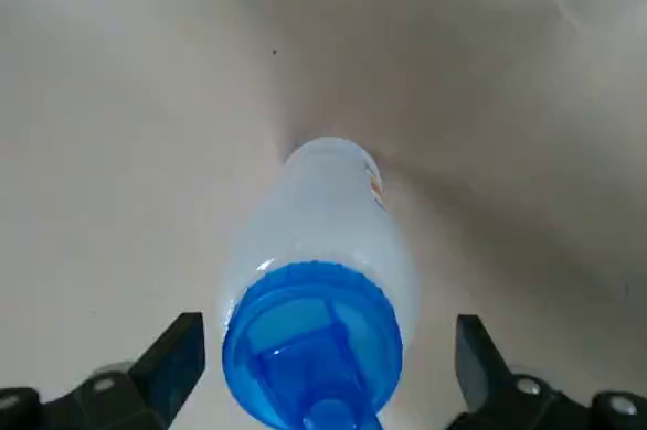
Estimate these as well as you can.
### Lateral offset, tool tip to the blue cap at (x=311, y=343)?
About 0.5 cm to the left.

